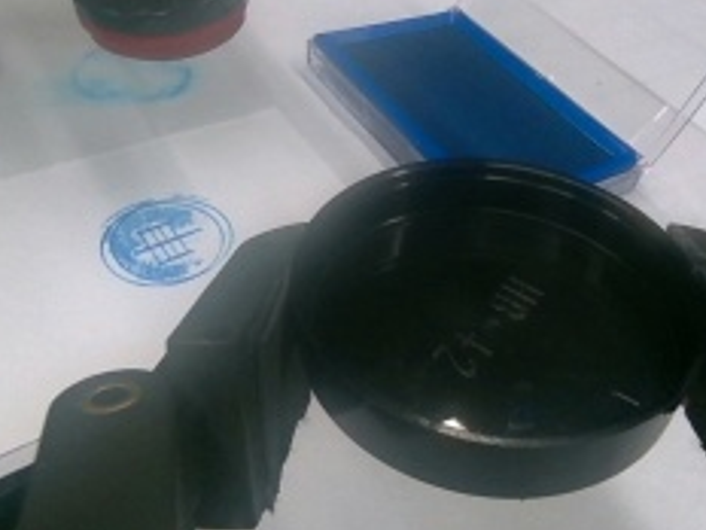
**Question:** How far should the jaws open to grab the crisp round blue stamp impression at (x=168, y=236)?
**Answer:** 4.2 cm

